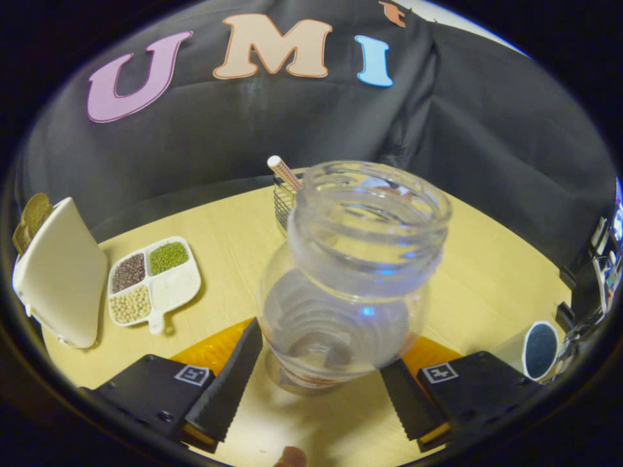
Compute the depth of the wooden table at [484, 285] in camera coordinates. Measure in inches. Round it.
9 inches
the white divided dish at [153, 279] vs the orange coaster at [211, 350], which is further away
the white divided dish
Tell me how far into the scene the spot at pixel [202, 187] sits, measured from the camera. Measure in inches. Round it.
21 inches
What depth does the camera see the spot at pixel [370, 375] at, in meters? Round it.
0.14 meters
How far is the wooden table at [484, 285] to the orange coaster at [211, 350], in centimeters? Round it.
36 centimeters
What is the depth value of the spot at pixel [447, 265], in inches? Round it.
11 inches
